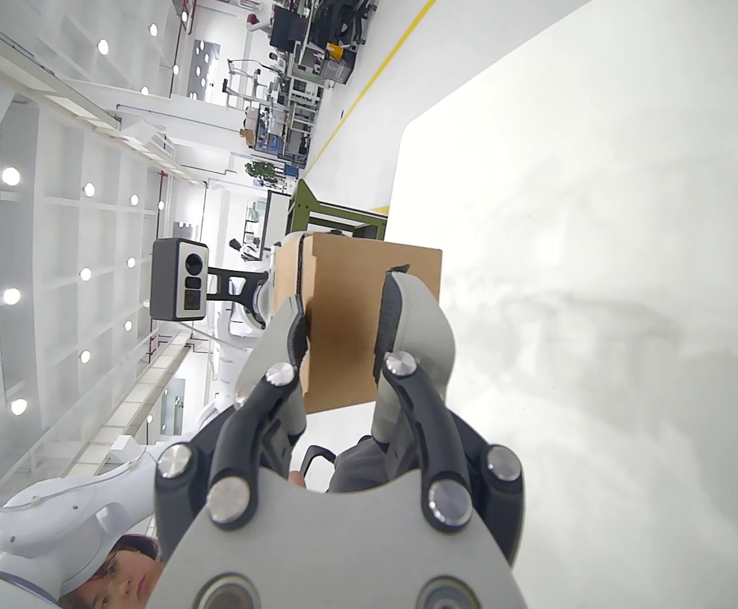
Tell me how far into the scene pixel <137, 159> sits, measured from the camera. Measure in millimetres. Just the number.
4389
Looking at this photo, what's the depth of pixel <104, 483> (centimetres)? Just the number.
37.9
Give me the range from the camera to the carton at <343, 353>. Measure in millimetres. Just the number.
143
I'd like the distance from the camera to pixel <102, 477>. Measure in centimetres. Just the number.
38.3
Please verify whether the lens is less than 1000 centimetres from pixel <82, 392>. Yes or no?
yes
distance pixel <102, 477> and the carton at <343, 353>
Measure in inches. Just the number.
19.6
